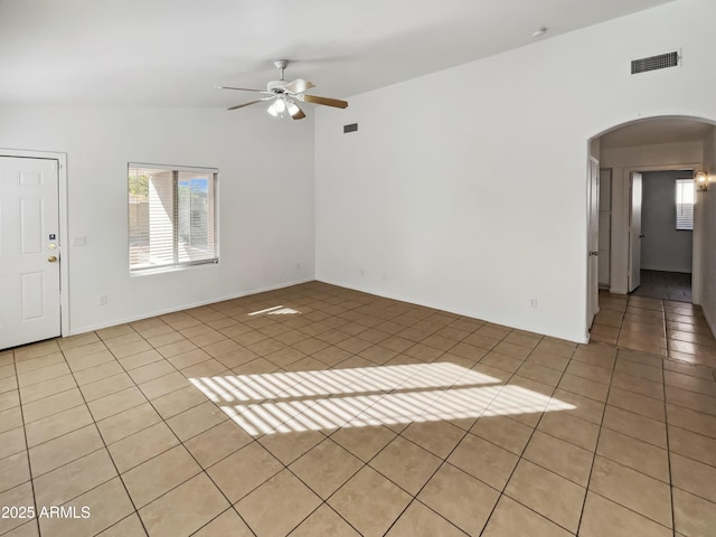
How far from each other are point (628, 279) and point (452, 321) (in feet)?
12.8

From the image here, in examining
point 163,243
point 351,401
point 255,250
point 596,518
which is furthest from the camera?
point 255,250

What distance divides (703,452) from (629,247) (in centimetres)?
505

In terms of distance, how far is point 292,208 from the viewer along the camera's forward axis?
268 inches

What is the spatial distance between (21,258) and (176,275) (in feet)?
5.66

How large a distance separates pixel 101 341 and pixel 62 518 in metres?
2.84

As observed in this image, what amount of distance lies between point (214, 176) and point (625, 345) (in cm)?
605

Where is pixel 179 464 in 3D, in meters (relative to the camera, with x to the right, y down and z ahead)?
(-1.10, 1.21, 2.21)

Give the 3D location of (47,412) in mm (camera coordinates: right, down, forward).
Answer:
(-2411, 1117, 2775)

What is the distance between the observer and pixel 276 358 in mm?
3738

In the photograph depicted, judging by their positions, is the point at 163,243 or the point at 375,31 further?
the point at 163,243

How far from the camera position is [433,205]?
528cm

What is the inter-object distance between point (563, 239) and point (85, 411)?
16.1 ft

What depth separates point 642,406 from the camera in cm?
281

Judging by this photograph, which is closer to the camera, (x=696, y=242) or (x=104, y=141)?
(x=104, y=141)

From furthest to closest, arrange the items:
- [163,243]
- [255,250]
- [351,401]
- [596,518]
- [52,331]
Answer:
[255,250] > [163,243] > [52,331] > [351,401] > [596,518]

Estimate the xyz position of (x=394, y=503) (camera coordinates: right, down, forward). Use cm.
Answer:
(19, 126, 191)

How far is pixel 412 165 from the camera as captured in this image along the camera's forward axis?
548cm

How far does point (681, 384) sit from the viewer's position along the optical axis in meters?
3.15

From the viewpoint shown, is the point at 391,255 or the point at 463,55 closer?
the point at 463,55

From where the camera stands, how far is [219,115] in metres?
5.53

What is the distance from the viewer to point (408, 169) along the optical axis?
5.53 metres

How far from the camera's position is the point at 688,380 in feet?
10.5
